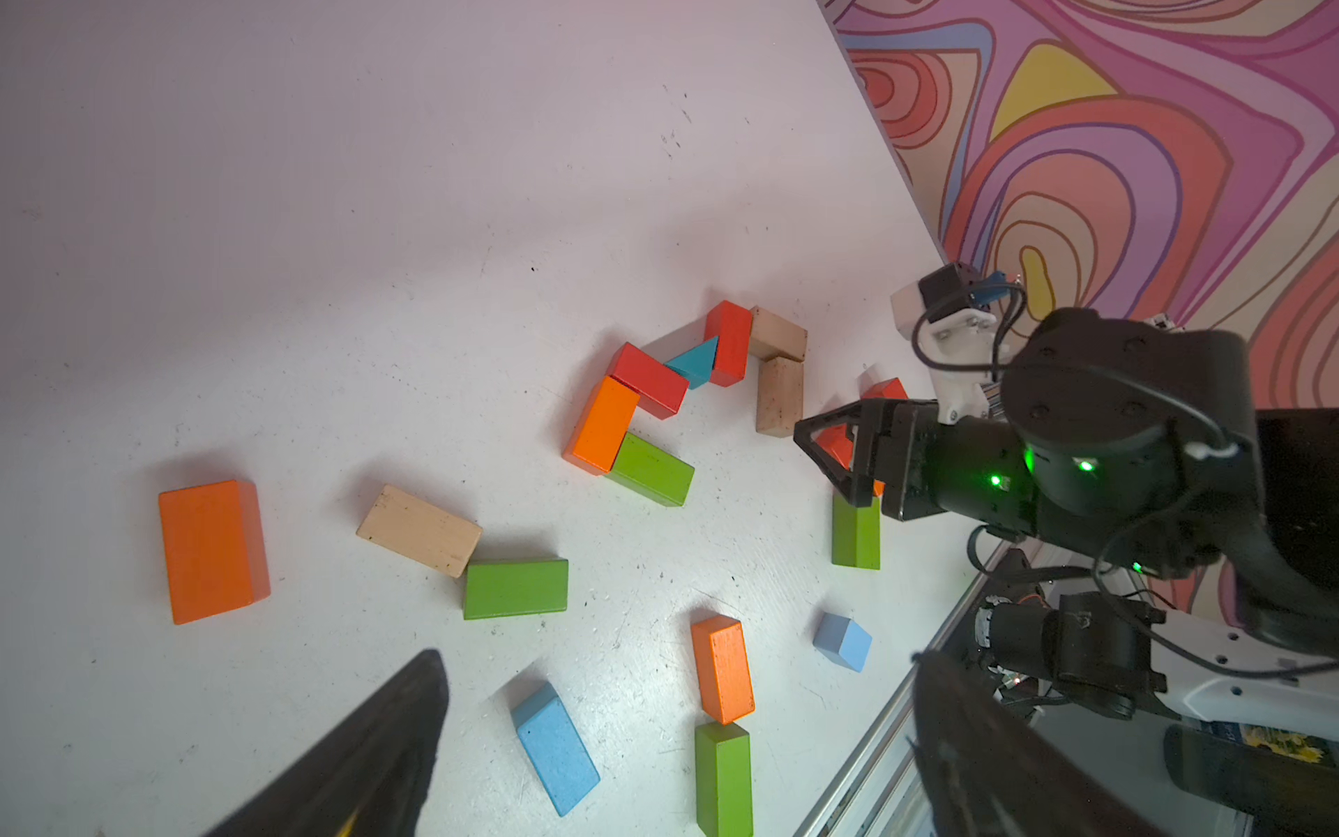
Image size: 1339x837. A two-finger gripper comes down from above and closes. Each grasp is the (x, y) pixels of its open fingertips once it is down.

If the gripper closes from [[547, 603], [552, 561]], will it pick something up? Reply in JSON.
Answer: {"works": false, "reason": "too_narrow"}

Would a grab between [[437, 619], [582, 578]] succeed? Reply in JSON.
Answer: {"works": true}

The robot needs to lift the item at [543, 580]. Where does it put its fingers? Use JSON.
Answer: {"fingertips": [[511, 629], [516, 540]]}

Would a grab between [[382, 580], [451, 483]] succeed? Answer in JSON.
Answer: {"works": true}

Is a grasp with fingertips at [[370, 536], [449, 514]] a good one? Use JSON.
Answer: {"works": false, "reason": "too_narrow"}

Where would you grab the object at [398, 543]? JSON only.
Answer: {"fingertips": [[400, 573], [446, 490]]}

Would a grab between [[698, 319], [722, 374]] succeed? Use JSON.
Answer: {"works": false, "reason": "finger_hits_object"}

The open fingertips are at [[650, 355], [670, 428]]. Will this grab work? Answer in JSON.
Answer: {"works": true}

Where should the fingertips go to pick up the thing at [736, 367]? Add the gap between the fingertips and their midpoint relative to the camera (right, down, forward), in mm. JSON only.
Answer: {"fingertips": [[672, 345], [697, 402]], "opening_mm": 48, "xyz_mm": [11, -29, 386]}

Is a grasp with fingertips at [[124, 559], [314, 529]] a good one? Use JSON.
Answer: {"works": true}

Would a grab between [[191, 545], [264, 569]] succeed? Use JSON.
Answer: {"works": false, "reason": "too_narrow"}

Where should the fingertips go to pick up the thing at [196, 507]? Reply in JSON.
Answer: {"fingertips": [[158, 563], [288, 533]]}

